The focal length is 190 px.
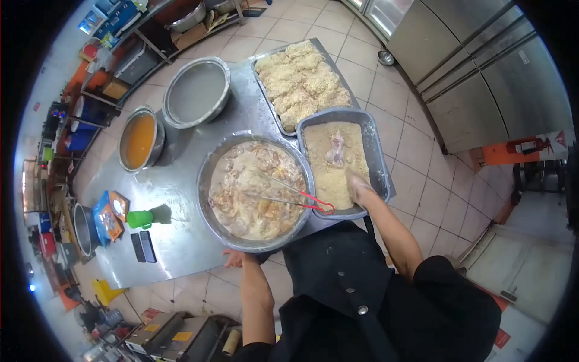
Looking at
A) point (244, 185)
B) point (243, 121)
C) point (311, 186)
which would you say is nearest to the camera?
point (311, 186)

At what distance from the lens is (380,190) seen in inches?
23.17

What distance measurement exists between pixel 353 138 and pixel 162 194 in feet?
2.850

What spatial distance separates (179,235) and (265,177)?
0.515 metres

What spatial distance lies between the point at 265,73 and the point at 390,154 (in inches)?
53.41

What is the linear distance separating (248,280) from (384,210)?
1.362ft

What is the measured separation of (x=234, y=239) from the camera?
0.570m

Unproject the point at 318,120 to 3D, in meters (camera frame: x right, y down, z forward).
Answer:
(0.064, -0.221, 0.572)

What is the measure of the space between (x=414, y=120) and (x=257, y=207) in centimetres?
183.6

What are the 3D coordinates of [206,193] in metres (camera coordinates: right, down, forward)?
(-0.322, 0.018, 0.589)

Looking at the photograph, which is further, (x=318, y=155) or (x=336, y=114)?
(x=318, y=155)

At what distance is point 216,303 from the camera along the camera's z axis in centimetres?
160.7

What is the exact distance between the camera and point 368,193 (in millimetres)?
521

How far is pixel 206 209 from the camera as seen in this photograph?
0.573 metres

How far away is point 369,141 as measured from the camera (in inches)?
23.49

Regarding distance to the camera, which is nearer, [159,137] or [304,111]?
[304,111]

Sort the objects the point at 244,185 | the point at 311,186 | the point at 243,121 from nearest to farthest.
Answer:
the point at 311,186 → the point at 244,185 → the point at 243,121

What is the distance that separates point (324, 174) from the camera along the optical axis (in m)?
0.617

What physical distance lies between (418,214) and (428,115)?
108.7cm

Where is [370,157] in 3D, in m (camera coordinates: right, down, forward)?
(0.253, -0.112, 0.621)

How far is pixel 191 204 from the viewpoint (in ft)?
2.279

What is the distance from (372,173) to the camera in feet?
2.051

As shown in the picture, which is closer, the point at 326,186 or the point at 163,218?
the point at 326,186
